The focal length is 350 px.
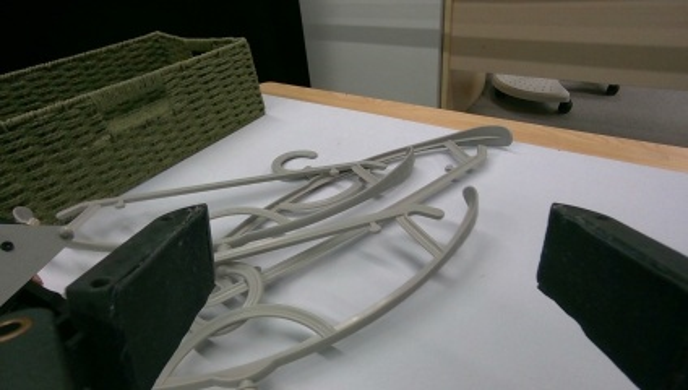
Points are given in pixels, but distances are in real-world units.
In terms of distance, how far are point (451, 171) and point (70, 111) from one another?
1.337 ft

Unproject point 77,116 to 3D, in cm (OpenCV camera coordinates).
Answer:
(-28.7, -8.4, 37.7)

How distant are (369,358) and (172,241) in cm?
19.5

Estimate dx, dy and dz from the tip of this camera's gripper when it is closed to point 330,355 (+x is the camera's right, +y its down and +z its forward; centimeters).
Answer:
(-1.8, 10.2, 12.7)

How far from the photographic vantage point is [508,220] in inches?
12.71

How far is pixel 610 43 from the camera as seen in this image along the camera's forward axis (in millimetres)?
1133

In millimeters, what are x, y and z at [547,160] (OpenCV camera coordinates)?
(227, -38, 391)

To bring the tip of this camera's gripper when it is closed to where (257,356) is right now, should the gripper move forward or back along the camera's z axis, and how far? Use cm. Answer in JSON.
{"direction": "forward", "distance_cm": 13.3}

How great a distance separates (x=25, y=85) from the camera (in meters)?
0.52

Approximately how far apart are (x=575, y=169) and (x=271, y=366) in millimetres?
353

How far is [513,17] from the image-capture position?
4.081 feet

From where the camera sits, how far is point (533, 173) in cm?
37.4

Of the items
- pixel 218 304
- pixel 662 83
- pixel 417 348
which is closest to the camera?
pixel 417 348

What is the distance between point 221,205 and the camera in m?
0.39

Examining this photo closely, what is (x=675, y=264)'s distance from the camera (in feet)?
0.21

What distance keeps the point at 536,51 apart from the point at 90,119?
1.38 m

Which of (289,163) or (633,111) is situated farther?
(633,111)

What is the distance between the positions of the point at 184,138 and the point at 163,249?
0.45 meters

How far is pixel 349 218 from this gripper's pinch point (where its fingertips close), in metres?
0.24

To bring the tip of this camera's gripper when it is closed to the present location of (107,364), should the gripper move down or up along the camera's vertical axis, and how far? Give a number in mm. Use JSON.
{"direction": "down", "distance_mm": 23}

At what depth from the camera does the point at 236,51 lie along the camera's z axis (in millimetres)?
510

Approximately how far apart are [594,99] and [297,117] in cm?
182.9

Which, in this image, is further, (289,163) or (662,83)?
(662,83)

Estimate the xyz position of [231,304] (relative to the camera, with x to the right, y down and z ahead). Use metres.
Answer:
(-0.090, 0.088, 0.281)

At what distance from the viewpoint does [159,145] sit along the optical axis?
45.4cm

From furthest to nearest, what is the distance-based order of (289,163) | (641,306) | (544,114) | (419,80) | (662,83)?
(544,114) > (419,80) > (662,83) > (289,163) > (641,306)
